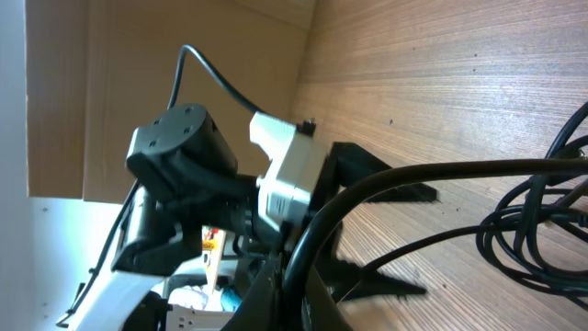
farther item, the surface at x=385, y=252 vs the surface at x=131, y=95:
The surface at x=131, y=95.
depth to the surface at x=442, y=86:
460 mm.
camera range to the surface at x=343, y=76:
731 mm.
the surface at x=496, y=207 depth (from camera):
360 mm.
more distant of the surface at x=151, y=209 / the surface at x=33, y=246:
The surface at x=33, y=246.
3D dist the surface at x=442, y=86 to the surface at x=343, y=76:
306 mm.
